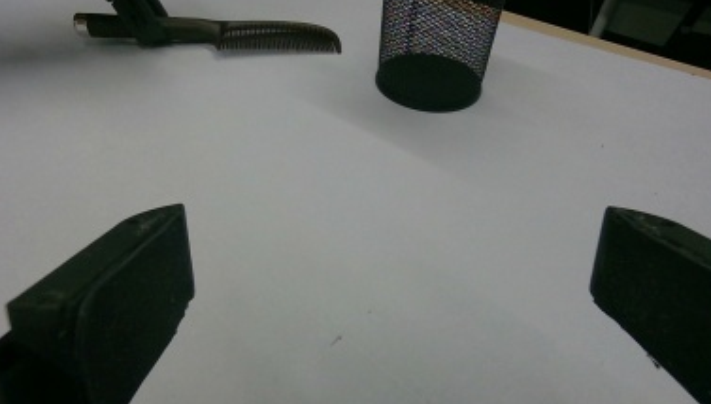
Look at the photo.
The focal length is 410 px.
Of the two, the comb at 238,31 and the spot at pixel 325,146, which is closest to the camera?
spot at pixel 325,146

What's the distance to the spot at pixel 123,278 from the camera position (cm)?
6.2

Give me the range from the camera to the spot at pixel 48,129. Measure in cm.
25.9

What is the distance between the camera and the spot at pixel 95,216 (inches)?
8.3

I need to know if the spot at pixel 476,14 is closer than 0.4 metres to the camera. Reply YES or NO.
YES

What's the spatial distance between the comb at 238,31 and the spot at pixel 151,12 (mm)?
70

